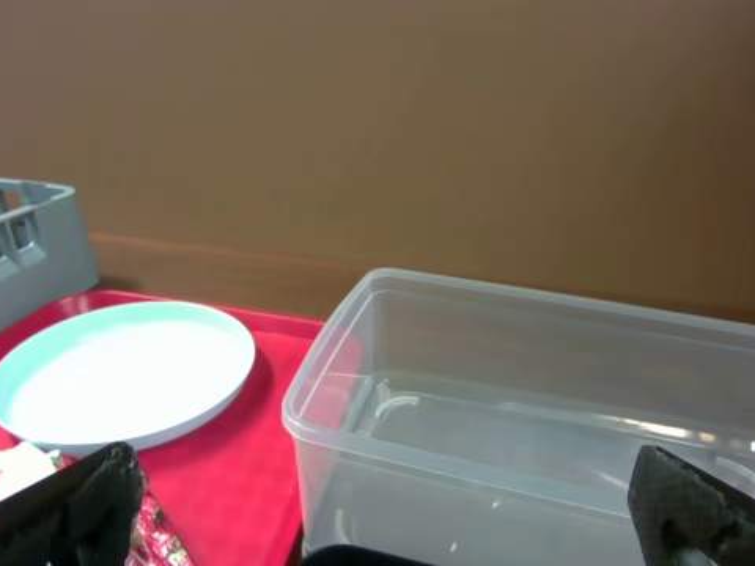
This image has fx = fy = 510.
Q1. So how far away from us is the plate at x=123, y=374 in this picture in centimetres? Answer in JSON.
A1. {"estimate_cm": 39.6}

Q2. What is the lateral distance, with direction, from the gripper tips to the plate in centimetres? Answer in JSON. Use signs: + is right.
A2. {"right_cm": -20.6}

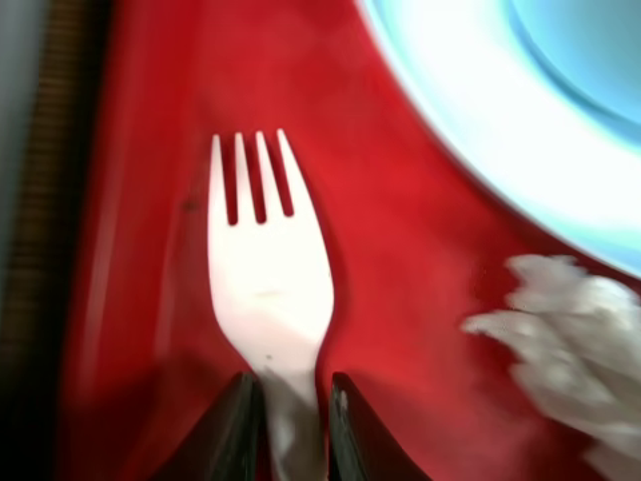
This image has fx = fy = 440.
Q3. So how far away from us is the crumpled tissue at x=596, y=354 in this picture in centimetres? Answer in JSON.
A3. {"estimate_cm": 8.6}

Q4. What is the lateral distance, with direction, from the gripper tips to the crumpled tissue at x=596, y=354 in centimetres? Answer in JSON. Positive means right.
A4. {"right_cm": 6.1}

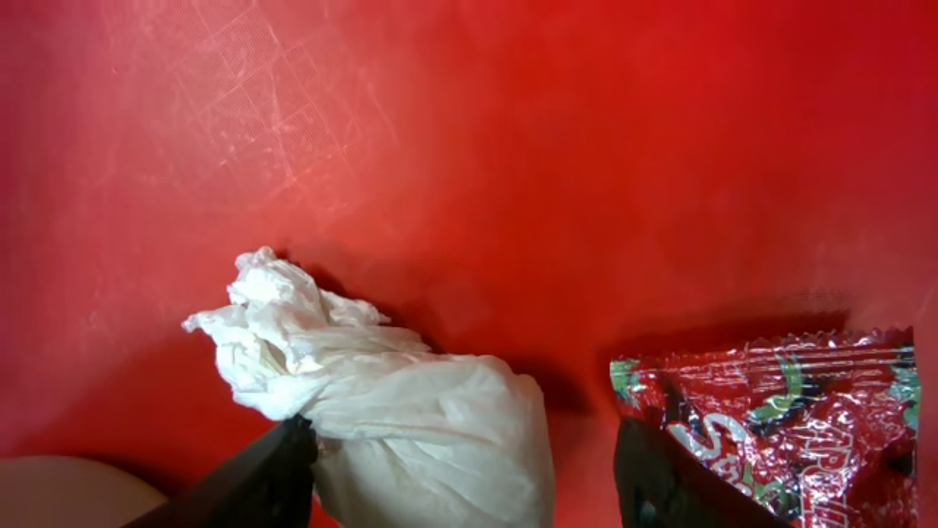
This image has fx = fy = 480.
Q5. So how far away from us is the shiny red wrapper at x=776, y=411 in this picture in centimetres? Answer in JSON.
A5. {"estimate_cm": 9.5}

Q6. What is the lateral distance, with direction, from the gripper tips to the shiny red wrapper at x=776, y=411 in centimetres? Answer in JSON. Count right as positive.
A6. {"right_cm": 6.3}

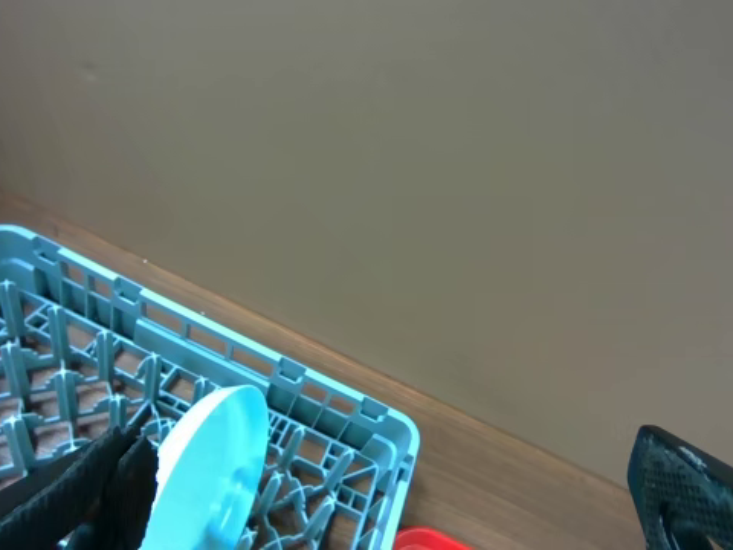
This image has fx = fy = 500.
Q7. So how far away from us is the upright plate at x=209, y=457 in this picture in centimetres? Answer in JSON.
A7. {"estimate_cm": 40.3}

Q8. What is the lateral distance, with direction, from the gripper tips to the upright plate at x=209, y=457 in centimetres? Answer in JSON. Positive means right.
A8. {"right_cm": -14.9}

